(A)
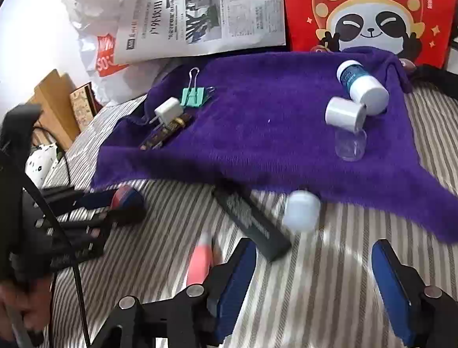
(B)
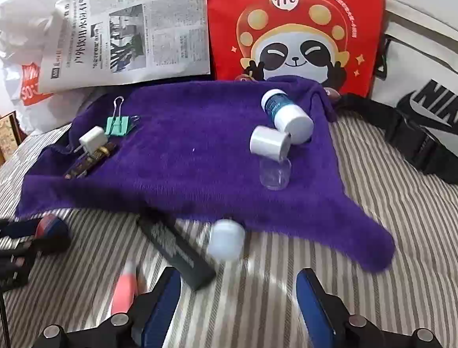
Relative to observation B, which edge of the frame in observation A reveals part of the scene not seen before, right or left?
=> Left.
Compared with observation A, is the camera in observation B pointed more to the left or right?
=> Right.
